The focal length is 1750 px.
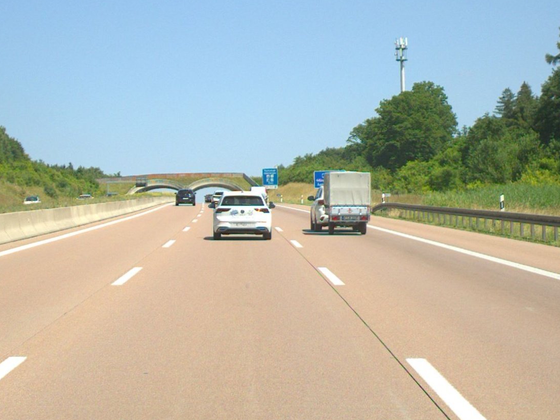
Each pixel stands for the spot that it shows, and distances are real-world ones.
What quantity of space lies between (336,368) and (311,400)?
215 centimetres

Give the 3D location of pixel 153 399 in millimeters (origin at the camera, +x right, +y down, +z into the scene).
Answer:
(-909, 1353, 12535)

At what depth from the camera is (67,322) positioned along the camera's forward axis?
63.2 feet

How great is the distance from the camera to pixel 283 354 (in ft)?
51.9

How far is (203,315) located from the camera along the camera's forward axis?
802 inches

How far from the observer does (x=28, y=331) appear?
18.4m

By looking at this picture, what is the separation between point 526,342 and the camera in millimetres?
17133

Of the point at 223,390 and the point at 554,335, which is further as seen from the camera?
the point at 554,335

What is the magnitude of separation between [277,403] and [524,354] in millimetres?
4202

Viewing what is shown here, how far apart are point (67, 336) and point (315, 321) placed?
3242 millimetres

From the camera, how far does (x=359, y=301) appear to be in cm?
2324

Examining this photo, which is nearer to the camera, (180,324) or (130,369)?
(130,369)

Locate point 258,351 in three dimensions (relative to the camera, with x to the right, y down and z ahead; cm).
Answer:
(-20, 130, 1620)

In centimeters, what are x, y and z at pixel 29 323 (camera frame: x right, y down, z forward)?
(-274, 124, 1915)

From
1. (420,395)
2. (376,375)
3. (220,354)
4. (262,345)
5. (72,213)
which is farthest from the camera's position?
(72,213)

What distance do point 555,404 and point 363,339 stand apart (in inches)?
208

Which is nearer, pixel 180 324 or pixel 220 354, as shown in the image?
pixel 220 354

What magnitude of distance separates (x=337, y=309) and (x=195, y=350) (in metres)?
5.49

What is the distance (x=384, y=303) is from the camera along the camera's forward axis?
22.7 metres

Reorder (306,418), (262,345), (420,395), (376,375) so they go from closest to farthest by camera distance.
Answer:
(306,418) → (420,395) → (376,375) → (262,345)

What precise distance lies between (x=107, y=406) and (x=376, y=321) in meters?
7.84

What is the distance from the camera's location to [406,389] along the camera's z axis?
43.3 ft

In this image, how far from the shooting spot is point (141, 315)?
2033 cm
